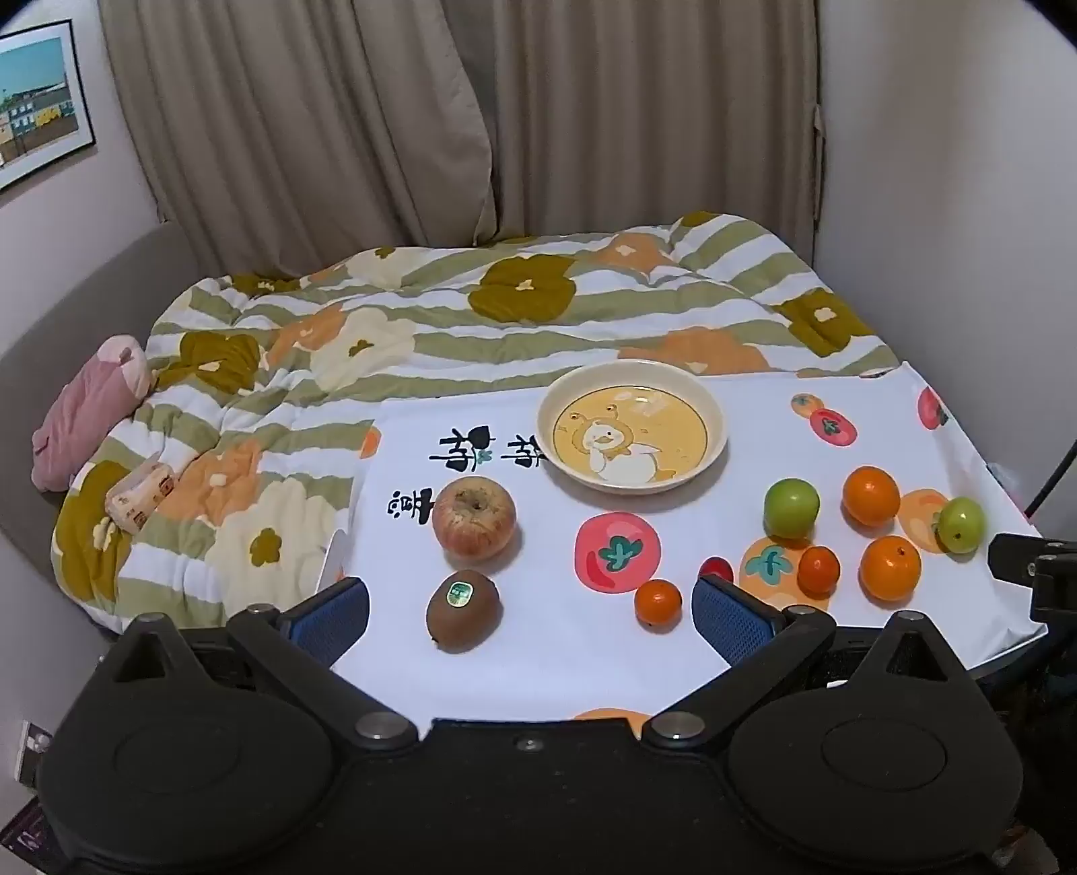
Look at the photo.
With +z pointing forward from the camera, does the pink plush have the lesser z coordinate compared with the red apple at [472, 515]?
no
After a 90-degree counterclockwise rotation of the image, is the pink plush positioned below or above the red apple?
below
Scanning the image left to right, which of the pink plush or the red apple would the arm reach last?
the red apple
